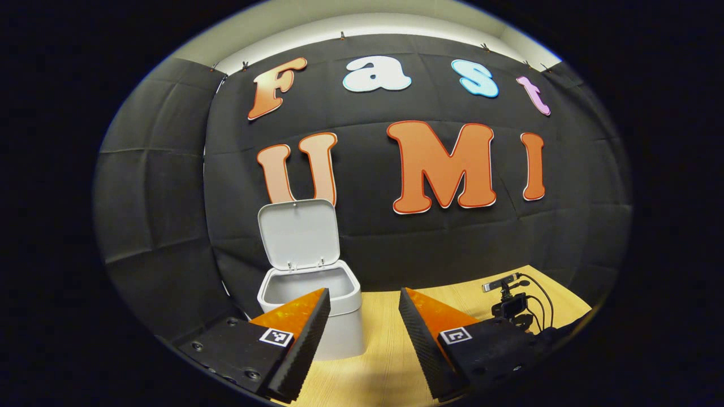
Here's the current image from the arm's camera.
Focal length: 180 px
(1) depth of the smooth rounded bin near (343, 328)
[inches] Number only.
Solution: 13.0
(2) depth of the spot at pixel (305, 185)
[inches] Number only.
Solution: 25.1
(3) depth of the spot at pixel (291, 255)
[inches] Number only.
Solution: 18.9
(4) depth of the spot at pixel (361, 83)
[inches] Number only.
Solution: 21.1
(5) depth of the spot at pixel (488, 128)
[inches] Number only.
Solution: 18.6
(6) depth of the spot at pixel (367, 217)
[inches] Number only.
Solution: 23.9
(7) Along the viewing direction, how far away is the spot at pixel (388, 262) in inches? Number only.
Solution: 25.3
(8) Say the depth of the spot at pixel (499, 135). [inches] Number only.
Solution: 19.1
